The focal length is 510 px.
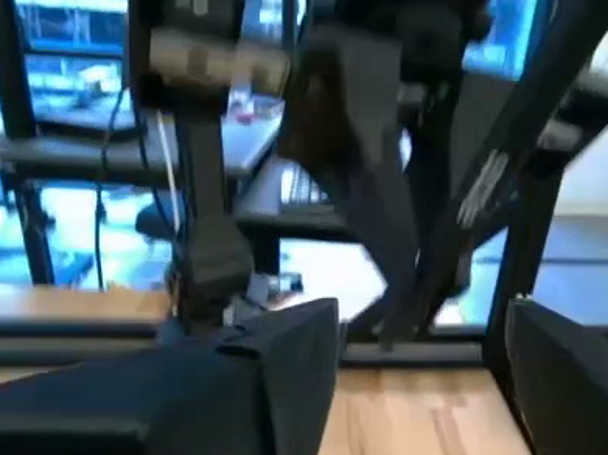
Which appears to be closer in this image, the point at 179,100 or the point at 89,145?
the point at 179,100

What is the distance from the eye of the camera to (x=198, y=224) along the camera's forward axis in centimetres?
54.8

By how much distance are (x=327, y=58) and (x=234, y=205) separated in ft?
2.403

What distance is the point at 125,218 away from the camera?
2741mm

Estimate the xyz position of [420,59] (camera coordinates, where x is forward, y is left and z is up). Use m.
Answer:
(0.178, -0.042, 0.060)

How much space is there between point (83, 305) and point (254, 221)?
28.0cm

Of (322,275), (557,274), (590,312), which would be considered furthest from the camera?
(557,274)

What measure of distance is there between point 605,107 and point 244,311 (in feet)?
1.763

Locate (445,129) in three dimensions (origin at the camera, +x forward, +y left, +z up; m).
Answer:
(0.172, -0.050, 0.034)

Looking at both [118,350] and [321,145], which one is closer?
[321,145]

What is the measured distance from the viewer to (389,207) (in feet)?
0.482

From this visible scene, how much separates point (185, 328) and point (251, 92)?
471 millimetres

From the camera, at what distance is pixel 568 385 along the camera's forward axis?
7.0 centimetres

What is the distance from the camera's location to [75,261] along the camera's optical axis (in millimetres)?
2407

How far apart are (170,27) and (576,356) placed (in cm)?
14.8

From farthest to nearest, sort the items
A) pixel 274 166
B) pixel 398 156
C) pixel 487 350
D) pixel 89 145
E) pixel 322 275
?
pixel 274 166 → pixel 89 145 → pixel 322 275 → pixel 487 350 → pixel 398 156

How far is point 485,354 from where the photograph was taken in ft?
2.027

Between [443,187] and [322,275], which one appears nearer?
[443,187]

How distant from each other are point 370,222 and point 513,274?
46.3cm

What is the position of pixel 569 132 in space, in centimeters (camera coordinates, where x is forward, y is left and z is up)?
(20.3, -11.3, 4.1)

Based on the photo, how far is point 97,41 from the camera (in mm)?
3102

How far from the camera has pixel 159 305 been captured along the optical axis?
720mm

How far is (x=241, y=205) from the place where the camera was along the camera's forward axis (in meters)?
0.880
